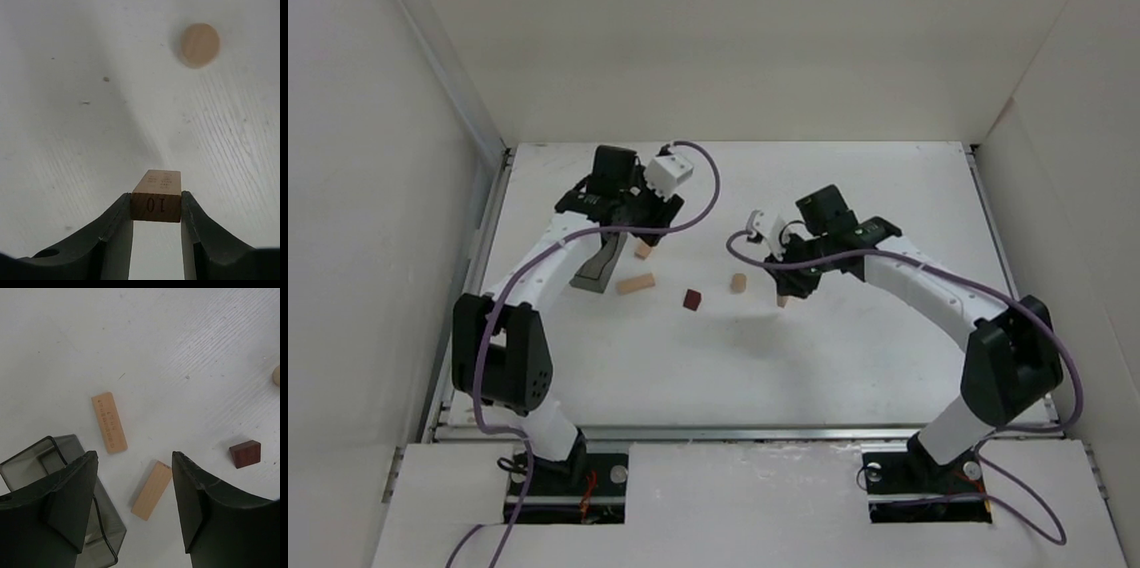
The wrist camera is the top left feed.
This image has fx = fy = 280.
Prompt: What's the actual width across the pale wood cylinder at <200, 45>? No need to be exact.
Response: 0.03 meters

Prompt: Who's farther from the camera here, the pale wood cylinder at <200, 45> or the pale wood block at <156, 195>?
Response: the pale wood cylinder

